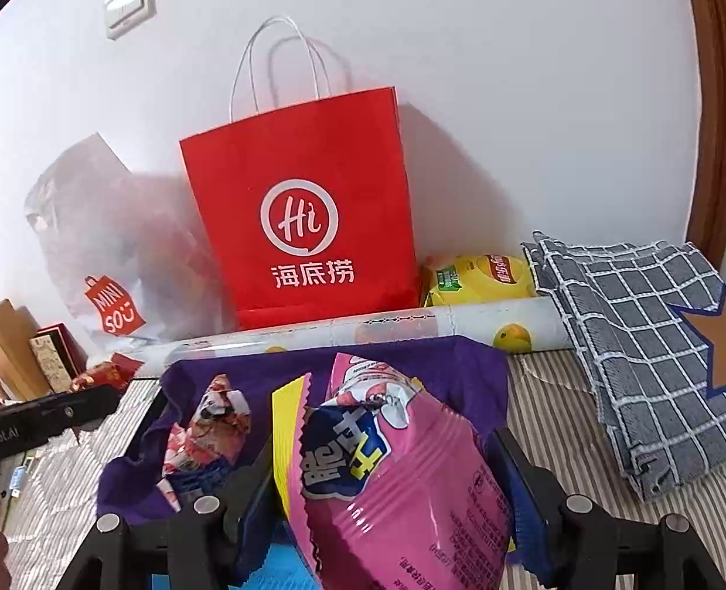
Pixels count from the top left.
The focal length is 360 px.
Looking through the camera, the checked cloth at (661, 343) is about 27.0cm away.
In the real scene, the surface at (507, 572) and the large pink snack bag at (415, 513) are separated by 18.2cm, point to point.
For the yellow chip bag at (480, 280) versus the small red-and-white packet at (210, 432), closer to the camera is the small red-and-white packet.
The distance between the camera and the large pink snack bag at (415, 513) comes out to 7.0cm.
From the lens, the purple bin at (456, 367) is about 32.2cm away.
